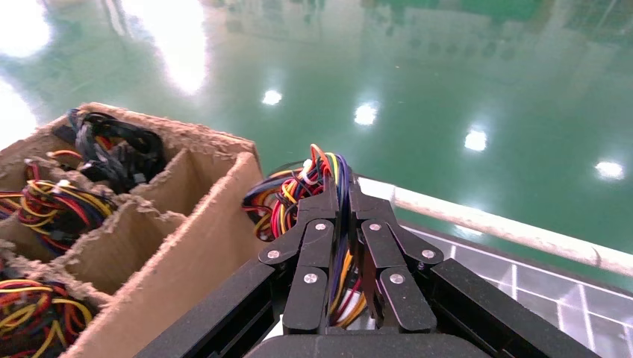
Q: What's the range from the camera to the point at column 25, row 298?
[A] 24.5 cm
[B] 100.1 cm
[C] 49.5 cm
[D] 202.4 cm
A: A
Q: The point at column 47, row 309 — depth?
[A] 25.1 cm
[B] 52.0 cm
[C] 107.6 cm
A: A
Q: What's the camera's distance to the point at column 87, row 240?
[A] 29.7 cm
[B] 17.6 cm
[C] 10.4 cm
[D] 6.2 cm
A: A
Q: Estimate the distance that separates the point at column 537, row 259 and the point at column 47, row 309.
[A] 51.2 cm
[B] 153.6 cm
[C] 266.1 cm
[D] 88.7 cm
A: A
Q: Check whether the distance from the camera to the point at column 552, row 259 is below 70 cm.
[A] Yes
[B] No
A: A
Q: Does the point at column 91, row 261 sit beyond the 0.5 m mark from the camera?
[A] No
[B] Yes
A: A
